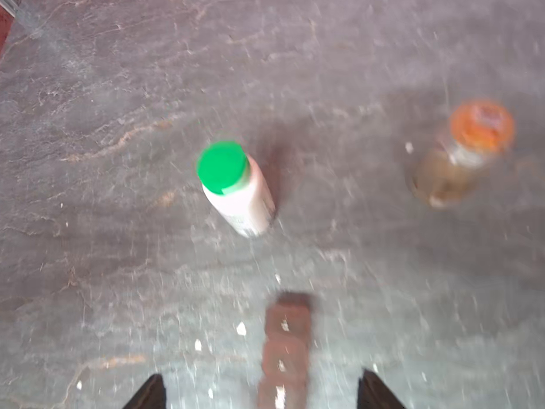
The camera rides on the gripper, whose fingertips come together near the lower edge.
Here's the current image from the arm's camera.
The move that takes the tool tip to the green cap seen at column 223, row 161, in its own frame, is two centimetres left, two centimetres up and sixteen centimetres forward.
